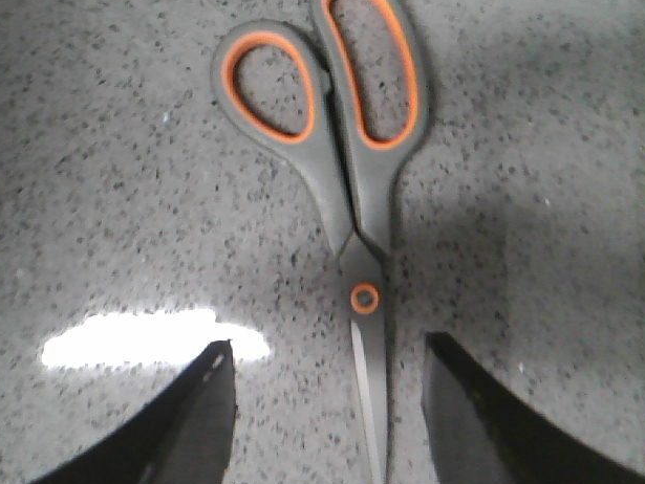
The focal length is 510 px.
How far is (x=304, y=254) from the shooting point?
0.659ft

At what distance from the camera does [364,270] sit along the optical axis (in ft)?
0.632

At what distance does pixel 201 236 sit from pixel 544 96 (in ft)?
0.470

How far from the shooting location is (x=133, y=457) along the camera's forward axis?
2.81 inches

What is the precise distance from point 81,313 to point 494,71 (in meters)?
0.186

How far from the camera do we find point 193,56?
19.9cm

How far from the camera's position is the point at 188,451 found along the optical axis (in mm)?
84

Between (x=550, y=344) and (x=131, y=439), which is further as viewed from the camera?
(x=550, y=344)

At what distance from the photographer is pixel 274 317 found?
0.662 ft

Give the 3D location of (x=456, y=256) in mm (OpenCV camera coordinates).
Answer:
(52, 6, 200)

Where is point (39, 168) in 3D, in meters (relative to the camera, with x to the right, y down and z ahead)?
(-0.109, -0.029, 0.201)

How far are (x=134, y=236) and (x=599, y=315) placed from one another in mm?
183

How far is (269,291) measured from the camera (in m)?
0.201

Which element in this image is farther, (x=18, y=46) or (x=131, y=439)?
(x=18, y=46)

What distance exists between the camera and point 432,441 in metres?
0.109

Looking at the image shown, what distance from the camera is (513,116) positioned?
7.80 inches

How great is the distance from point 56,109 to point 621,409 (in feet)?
0.812

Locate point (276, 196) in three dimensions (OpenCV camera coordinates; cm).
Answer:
(-1.8, -1.8, 20.0)

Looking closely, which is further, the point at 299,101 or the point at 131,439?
the point at 299,101

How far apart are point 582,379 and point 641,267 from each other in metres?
0.049

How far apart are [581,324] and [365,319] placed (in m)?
0.084
